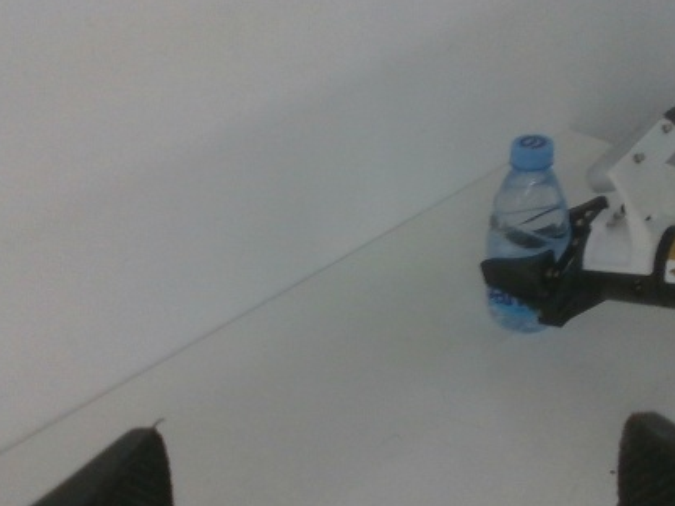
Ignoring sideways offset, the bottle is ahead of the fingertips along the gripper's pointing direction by 0.42 metres.
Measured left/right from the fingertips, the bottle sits 0.11 metres to the right.
